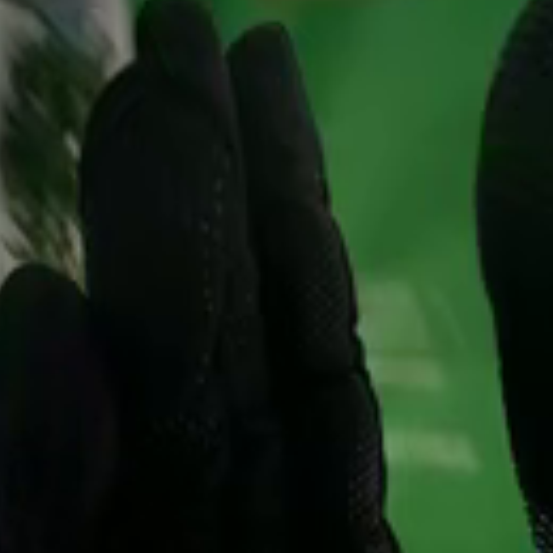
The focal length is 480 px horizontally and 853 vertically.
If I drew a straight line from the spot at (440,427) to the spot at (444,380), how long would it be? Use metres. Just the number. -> 0.07
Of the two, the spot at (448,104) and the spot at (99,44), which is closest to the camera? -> spot at (448,104)
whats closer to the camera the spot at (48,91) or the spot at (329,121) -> spot at (329,121)
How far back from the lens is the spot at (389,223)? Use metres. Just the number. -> 1.33
